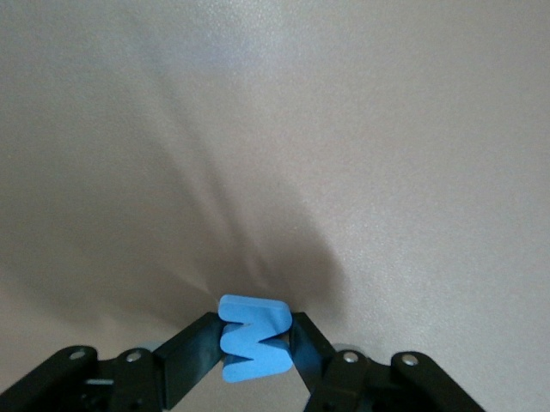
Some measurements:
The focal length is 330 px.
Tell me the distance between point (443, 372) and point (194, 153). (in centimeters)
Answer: 12.0 cm.
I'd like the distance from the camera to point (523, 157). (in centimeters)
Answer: 14.7 cm.
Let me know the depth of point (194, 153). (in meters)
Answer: 0.141 m.
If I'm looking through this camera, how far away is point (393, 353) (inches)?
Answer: 6.3 in.
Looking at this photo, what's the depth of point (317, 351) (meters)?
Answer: 0.116 m.
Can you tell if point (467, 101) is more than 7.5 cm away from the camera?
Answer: Yes.
